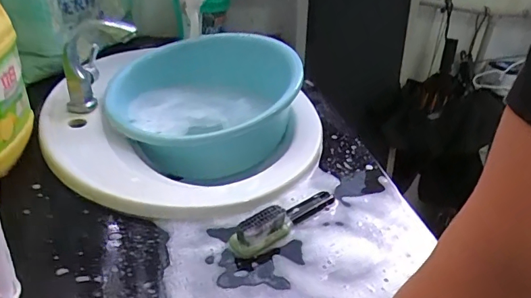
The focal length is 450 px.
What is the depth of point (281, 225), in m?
0.550
